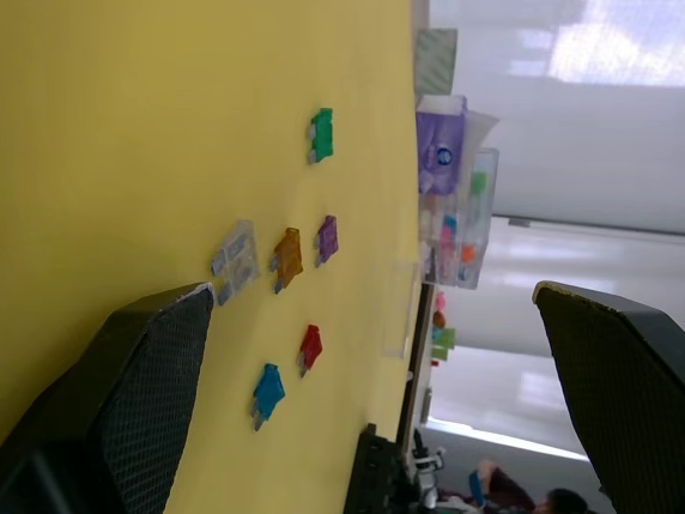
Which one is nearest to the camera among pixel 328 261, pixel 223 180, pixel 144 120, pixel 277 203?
pixel 144 120

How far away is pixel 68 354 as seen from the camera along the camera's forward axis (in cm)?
7.1

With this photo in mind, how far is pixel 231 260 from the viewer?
11.9 centimetres

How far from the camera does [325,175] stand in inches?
7.67

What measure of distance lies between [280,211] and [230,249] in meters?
0.037

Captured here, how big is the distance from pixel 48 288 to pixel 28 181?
0.015 m

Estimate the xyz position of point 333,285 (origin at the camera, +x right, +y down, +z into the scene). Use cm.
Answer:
(-0.5, 1.4, 23.4)

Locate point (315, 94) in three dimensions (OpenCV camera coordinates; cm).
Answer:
(-1.0, -5.9, 17.0)

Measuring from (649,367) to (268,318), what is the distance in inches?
4.29

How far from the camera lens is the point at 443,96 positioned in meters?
0.607

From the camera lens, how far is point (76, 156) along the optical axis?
2.62 inches

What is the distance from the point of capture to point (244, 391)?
0.459 feet

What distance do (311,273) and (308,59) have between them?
8.2cm

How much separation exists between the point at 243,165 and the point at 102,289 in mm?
55

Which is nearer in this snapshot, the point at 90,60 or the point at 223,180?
the point at 90,60

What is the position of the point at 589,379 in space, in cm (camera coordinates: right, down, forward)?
(4.2, 2.1, 8.0)

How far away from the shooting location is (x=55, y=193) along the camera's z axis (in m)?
0.064

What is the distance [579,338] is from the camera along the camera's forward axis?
3.30 inches

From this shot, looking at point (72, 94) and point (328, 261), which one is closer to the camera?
point (72, 94)

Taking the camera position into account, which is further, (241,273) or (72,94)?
(241,273)

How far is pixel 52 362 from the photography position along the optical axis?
0.223ft

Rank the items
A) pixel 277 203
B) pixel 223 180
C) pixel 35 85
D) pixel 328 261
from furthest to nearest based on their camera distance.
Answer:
1. pixel 328 261
2. pixel 277 203
3. pixel 223 180
4. pixel 35 85
